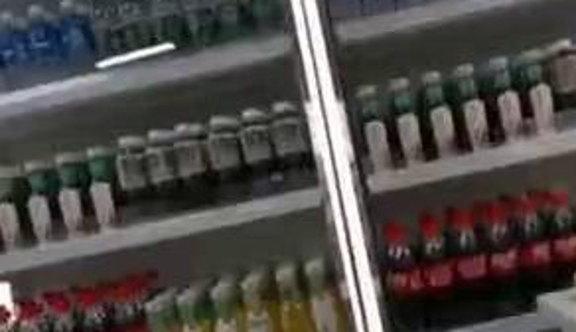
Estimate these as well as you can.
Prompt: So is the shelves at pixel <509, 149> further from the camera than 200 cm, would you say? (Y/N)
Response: N

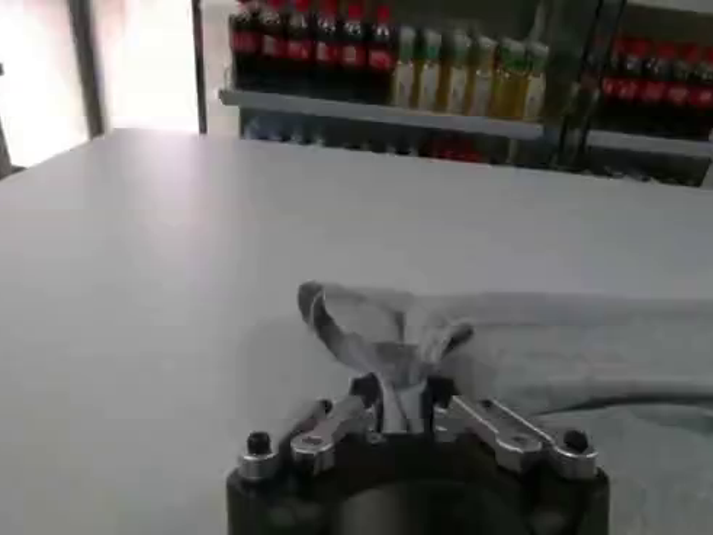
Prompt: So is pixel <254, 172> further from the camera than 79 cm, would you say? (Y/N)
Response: N

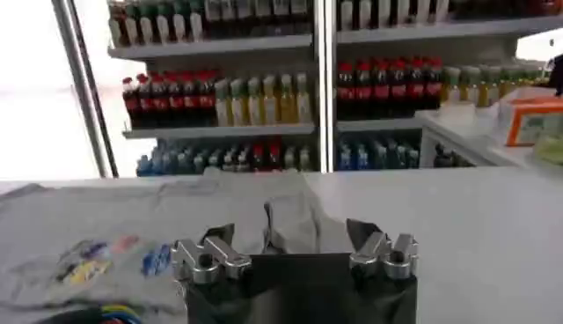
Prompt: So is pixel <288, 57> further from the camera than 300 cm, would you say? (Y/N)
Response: N

